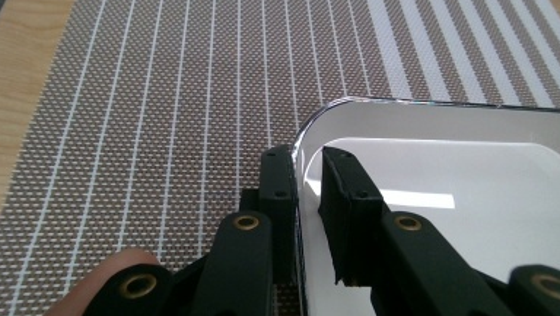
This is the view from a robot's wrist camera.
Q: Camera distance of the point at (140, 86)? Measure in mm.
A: 131 millimetres
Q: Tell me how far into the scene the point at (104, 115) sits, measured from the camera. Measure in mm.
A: 122 millimetres
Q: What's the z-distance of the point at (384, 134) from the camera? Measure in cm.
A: 13.1 centimetres
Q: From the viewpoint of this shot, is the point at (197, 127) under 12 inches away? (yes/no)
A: yes
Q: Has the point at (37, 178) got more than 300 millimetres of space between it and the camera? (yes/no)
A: no
